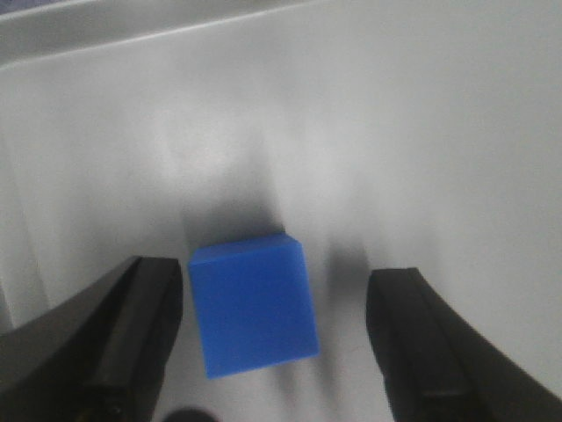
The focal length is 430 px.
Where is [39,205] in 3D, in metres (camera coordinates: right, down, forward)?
(-0.087, 0.005, 0.163)

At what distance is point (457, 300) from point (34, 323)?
0.509ft

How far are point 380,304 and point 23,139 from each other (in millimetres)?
138

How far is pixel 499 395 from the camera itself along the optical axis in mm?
70

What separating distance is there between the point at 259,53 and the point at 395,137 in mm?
62

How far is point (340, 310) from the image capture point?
16.7 centimetres

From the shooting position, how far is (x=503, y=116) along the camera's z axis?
0.581 ft

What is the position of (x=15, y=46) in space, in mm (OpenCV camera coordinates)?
(-90, -50, 153)

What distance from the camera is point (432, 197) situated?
0.172 meters

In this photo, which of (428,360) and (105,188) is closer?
(428,360)

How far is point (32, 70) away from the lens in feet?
0.526

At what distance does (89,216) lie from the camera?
165mm

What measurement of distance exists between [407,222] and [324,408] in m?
0.078

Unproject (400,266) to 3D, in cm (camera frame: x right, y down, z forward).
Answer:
(5.0, 3.0, 17.1)

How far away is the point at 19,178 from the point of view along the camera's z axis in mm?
161

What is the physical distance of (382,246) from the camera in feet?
0.553

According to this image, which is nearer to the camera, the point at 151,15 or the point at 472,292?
the point at 151,15

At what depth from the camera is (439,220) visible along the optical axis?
0.173 meters

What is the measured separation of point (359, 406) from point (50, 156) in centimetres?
15.2

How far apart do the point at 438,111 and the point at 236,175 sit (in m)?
0.082

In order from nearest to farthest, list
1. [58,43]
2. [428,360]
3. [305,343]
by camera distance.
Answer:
[428,360]
[305,343]
[58,43]

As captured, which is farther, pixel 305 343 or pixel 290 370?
pixel 290 370

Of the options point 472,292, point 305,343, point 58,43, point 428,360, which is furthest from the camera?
point 472,292
